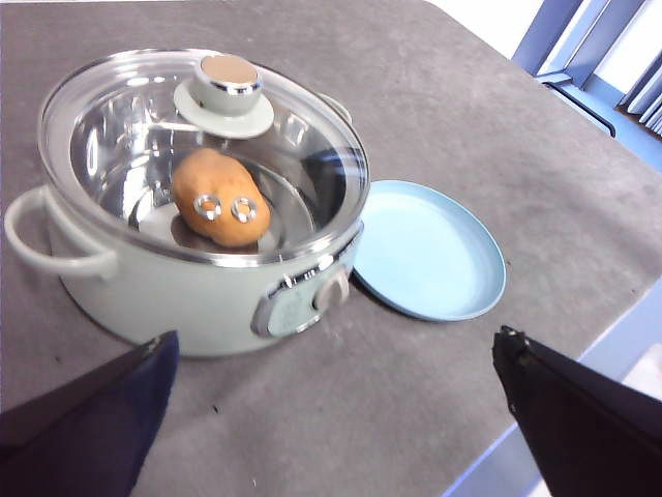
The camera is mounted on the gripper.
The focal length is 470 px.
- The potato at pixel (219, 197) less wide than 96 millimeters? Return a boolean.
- true
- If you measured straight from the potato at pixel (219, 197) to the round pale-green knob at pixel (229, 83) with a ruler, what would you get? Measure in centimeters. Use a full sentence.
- The 3D distance between the potato at pixel (219, 197) and the round pale-green knob at pixel (229, 83) comes to 9.1 centimeters.
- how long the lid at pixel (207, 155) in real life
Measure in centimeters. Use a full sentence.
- The estimate for the length of the lid at pixel (207, 155) is 23.7 centimeters.
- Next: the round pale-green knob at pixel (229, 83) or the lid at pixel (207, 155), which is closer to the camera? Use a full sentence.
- In the comparison between the round pale-green knob at pixel (229, 83) and the lid at pixel (207, 155), the closer to the camera is the round pale-green knob.
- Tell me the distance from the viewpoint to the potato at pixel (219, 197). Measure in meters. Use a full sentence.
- The camera sees the potato at pixel (219, 197) at a depth of 0.370 meters.
